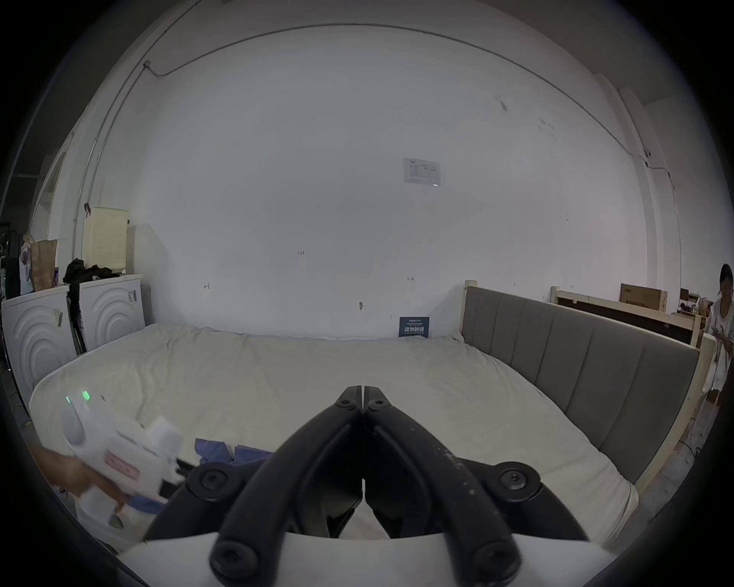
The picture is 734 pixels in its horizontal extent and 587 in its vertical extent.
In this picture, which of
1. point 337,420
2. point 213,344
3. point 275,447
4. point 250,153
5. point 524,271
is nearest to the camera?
point 337,420

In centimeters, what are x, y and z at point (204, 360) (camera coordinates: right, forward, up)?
(-66.5, 70.0, -27.3)

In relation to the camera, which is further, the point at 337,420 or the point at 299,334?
the point at 299,334

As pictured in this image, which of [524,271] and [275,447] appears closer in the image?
[275,447]

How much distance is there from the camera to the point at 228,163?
103.2 cm

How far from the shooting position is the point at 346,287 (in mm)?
1182

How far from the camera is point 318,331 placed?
3.943ft

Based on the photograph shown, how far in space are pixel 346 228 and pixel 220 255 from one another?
0.786m

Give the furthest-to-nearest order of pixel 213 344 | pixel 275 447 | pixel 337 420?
1. pixel 213 344
2. pixel 275 447
3. pixel 337 420

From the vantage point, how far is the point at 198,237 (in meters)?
1.085

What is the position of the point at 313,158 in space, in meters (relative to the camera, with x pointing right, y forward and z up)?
(-0.309, 1.074, 0.782)

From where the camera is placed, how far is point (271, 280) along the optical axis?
115.2cm

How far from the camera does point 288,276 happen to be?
1155mm

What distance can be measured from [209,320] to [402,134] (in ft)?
5.516

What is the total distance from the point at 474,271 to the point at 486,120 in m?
1.152

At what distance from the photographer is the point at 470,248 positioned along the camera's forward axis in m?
1.195

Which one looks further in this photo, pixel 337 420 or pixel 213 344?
pixel 213 344

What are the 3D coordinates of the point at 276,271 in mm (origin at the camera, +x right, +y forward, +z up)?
(-509, 1147, 130)

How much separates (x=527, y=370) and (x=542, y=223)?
4.086 ft

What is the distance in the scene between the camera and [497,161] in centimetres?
112.6

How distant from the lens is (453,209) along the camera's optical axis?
3.806 ft

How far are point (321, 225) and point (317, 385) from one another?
827 mm

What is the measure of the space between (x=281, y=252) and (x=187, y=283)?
72.8cm
